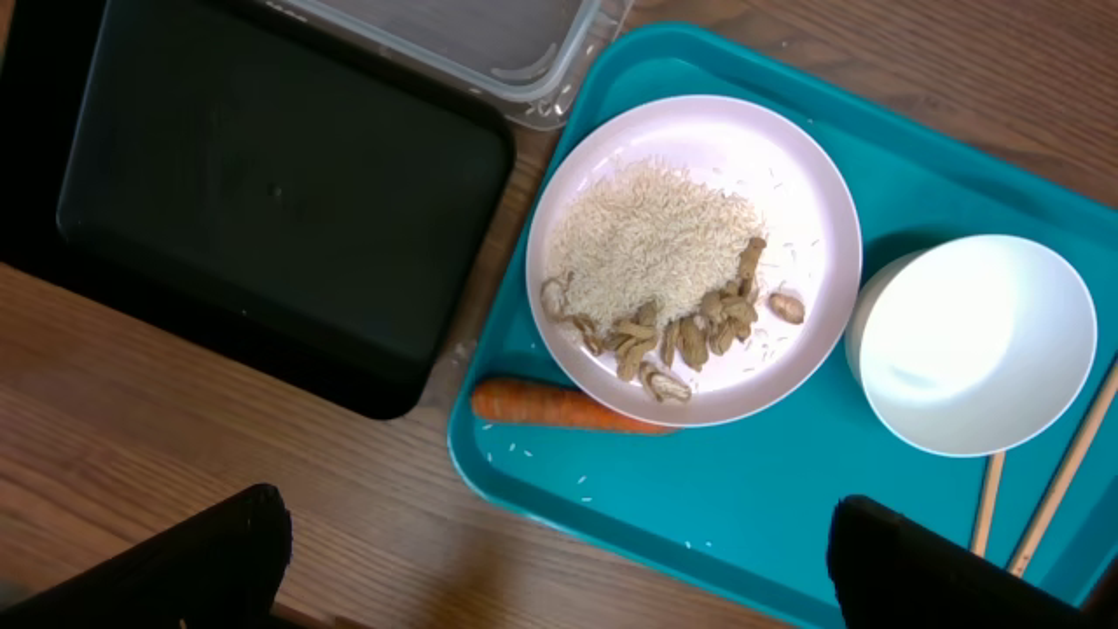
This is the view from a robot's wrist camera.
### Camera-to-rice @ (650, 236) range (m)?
0.327m

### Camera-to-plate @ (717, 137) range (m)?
0.313m

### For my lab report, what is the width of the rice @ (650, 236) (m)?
0.098m

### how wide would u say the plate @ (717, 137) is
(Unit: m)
0.187m

